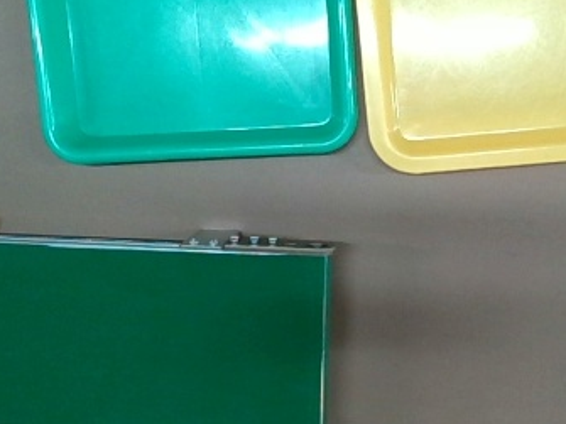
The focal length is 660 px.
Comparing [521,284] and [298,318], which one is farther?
[521,284]

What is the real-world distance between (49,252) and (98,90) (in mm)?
141

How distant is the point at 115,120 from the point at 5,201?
0.400 feet

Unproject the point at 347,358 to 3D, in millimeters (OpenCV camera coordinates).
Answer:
(56, 128, 567)

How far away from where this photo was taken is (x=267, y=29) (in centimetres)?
53.3

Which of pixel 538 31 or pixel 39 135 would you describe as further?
pixel 39 135

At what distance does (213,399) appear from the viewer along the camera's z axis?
0.52m

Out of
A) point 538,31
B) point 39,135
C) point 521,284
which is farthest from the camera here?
point 39,135

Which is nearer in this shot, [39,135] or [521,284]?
[521,284]

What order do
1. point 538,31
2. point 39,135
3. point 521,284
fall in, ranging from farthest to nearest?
point 39,135
point 521,284
point 538,31

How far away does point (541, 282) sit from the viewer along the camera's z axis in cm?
53.0

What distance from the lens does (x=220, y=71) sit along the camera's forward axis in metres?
0.55

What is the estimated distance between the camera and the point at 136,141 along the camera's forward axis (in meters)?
0.56

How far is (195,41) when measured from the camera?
54.4cm

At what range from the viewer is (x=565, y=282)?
1.726ft

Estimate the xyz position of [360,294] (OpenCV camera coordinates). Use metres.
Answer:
(0.067, 0.071, 0.556)

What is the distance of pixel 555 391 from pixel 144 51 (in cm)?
45.1

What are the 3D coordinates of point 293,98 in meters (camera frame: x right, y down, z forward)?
(0.009, -0.093, 0.539)

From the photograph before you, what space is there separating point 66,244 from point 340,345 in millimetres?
235

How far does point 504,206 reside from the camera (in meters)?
0.53

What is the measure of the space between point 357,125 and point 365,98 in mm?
23

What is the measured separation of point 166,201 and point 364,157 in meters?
0.17

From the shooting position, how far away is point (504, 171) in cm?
52.0
